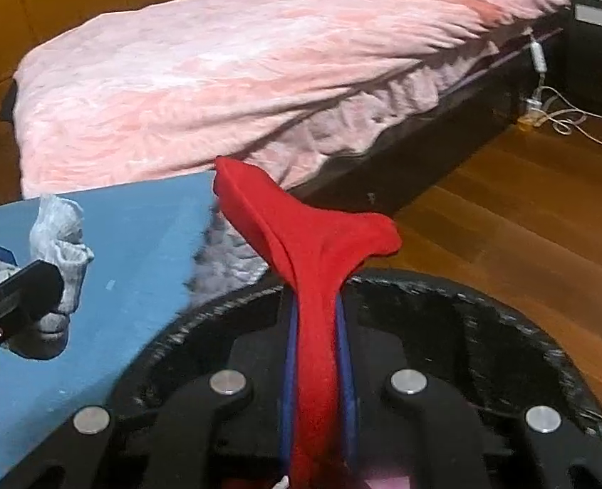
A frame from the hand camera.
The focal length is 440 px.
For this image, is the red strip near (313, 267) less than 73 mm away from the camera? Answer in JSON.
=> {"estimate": false}
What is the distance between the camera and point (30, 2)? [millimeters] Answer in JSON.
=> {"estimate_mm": 2262}
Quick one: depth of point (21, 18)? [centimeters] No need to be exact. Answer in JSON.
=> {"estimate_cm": 228}
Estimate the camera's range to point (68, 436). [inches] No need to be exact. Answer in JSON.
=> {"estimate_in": 3}
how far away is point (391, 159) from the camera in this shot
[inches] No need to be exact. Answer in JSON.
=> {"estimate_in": 42}
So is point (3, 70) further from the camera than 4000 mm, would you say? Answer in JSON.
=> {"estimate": false}
